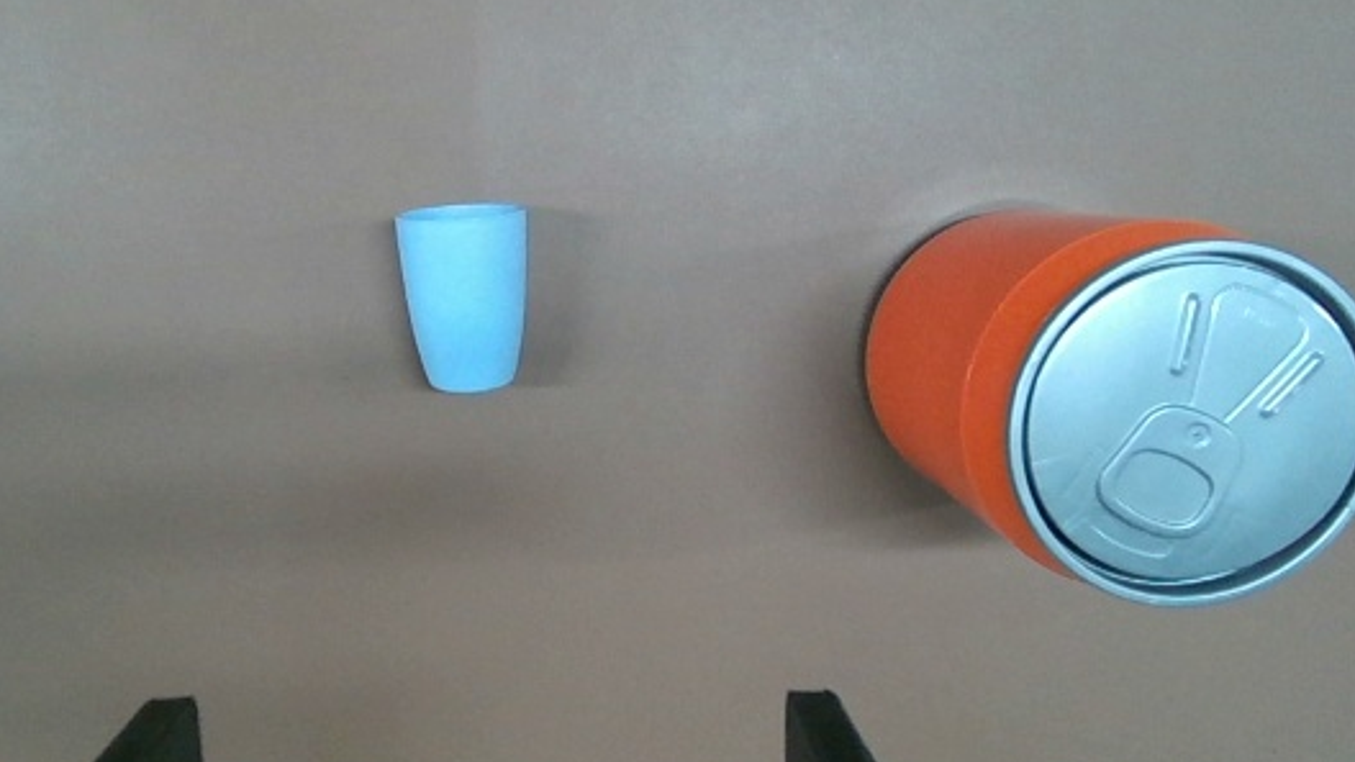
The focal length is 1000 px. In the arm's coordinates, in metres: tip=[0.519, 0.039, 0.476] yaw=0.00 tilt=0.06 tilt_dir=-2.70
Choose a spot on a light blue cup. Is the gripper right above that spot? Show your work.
Light blue cup: at (460, 247)
Where the gripper would land: (577, 335)
Gap right in the picture ≈ -0.062 m
Gap up in the picture ≈ 0.060 m
Picture right, in the arm's axes = (cos(yaw), sin(yaw)) = (cos(0.00), sin(0.00)) = (1.000, 0.000)
Picture up, in the arm's axes = (-sin(yaw), cos(yaw)) = (0.000, 1.000)
Move = gap right × picture right + gap up × picture up = -0.062 × (1.000, 0.000) + 0.060 × (0.000, 1.000) = (-0.062, 0.060) m
Target = tip + move = (0.519, 0.039) + (-0.062, 0.060) = (0.457, 0.099) m
Distance to move = √((-0.062)² + 0.060²) = 0.086 m
Lined up (within 0.02 m)? 0.086 ≥ 0.02, so no
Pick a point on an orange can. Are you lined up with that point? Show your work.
Orange can: at (1138, 393)
Where the gripper would land: (577, 335)
Gap right in the picture ≈ 0.249 m
Gap up in the picture ≈ -0.001 m
Picture right, in the arm's axes = (cos(yaw), sin(yaw)) = (cos(0.00), sin(0.00)) = (1.000, 0.000)
Picture up, in the arm's axes = (-sin(yaw), cos(yaw)) = (0.000, 1.000)
Move = gap right × picture right + gap up × picture up = 0.249 × (1.000, 0.000) + (-0.001) × (0.000, 1.000) = (0.249, -0.001) m
Target = tip + move = (0.519, 0.039) + (0.249, -0.001) = (0.768, 0.038) m
Distance to move = √(0.249² + (-0.001)²) = 0.249 m
Lined up (within 0.02 m)? 0.249 ≥ 0.02, so no
